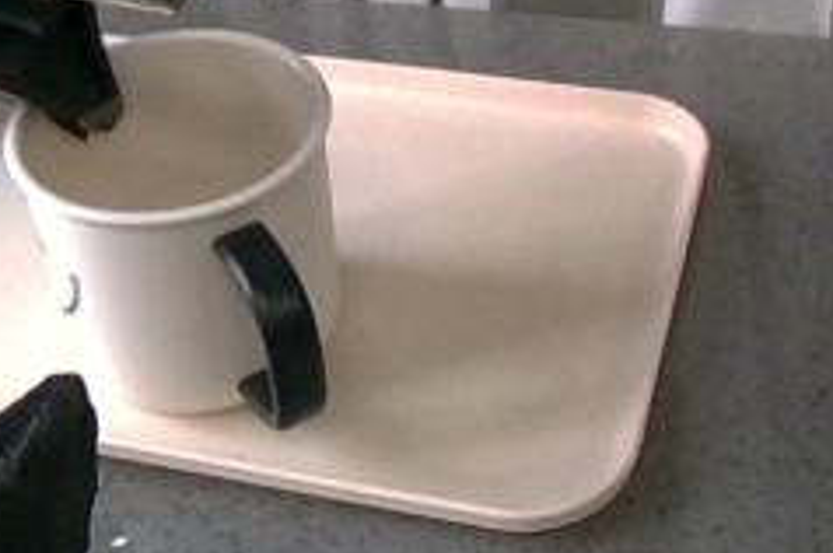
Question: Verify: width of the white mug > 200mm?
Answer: nope

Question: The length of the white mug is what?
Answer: 117mm

